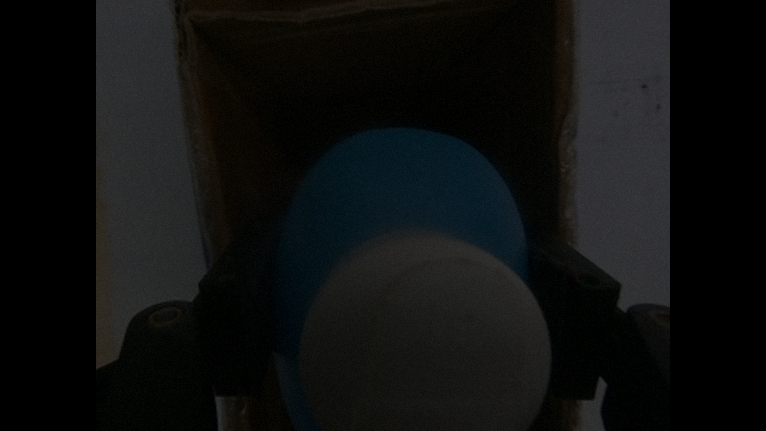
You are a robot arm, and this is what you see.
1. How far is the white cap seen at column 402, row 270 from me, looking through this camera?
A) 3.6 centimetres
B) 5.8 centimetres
B) 5.8 centimetres
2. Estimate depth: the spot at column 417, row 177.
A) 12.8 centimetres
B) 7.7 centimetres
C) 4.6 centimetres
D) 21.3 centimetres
B) 7.7 centimetres
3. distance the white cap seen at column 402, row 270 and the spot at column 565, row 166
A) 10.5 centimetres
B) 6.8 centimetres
B) 6.8 centimetres
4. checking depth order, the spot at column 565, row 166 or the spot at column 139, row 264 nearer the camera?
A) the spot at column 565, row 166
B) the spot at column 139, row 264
A) the spot at column 565, row 166
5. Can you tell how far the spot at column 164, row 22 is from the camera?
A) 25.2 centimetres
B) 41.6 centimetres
A) 25.2 centimetres
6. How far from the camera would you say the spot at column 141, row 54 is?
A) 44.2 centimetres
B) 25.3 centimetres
B) 25.3 centimetres
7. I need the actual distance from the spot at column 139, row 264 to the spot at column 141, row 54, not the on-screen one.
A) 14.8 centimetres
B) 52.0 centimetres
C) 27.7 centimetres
A) 14.8 centimetres
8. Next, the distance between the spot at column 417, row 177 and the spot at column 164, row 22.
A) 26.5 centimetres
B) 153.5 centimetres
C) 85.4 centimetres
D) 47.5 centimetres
A) 26.5 centimetres
